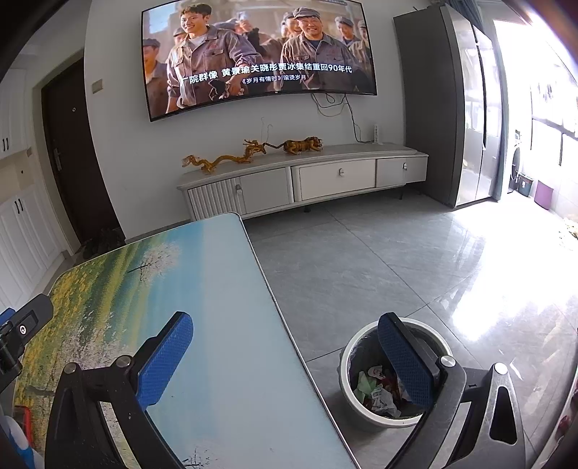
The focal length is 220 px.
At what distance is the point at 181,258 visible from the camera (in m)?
0.373

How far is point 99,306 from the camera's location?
283 millimetres

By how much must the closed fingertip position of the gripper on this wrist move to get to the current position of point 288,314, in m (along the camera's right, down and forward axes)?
(0.010, 0.202, 0.691)

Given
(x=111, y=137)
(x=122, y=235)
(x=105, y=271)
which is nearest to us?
(x=105, y=271)

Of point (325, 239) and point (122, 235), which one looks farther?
point (122, 235)

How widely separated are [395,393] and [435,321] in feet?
1.337

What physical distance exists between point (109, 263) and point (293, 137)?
133.4 centimetres

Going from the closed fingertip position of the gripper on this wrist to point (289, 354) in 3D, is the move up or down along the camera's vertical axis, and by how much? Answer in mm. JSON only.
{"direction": "down", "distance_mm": 68}

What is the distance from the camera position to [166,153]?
1.152m

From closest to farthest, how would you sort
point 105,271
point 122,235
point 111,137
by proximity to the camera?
point 105,271 < point 111,137 < point 122,235

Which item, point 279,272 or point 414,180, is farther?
point 414,180

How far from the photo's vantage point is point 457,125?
3.409 ft

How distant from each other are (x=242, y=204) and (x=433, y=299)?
3.539 feet

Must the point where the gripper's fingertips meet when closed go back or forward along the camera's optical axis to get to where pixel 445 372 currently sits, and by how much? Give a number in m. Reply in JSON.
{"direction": "back", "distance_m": 0.074}

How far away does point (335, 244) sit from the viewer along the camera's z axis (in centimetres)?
116.5

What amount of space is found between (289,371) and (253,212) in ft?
3.749

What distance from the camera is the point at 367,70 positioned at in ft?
3.672

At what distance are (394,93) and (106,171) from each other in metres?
2.296

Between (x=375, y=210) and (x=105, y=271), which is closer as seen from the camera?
(x=105, y=271)

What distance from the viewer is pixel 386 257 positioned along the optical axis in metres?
1.034

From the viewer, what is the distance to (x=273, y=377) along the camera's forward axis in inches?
7.46

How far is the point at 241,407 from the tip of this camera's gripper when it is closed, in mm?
120

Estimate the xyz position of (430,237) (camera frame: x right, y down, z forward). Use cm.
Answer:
(86.1, -8.0, 112.3)

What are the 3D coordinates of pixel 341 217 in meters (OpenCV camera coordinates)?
(0.359, -0.219, 1.397)

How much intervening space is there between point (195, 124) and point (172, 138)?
16.7cm

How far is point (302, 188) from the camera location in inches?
50.58

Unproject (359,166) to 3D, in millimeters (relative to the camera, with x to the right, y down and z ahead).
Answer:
(476, -549, 1310)
